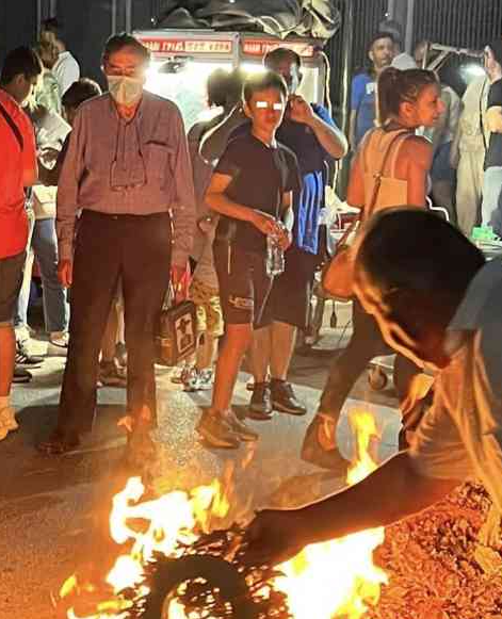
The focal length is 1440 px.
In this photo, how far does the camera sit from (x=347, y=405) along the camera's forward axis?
31.7 ft

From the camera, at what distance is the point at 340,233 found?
38.2 feet

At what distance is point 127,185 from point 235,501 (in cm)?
186

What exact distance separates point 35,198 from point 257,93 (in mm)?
2782

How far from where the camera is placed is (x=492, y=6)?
1763cm

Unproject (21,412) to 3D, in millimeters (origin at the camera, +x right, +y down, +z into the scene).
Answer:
(-1466, 661, 9175)

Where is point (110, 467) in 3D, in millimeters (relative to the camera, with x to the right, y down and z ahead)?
(-784, 879, 8007)

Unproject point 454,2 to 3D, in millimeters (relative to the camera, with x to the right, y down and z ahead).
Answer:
(2488, -3758, 17882)

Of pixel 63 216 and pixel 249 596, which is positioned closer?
pixel 249 596

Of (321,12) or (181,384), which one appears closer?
(181,384)

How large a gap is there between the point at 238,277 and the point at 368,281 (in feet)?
17.5

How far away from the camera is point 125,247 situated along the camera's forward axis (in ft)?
26.3

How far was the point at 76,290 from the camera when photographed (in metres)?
8.12

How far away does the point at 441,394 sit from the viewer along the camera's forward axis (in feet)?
11.0

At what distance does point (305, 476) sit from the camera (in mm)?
6539

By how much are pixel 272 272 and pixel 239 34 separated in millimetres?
5720

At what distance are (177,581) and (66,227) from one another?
4528 millimetres

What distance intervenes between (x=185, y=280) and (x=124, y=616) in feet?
14.6

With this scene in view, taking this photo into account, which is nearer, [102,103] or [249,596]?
[249,596]

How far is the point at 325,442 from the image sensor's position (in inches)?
324

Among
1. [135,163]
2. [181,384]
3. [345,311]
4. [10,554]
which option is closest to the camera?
[10,554]

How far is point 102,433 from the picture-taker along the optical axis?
28.7 ft

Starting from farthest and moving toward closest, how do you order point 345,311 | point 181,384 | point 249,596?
point 345,311 > point 181,384 > point 249,596
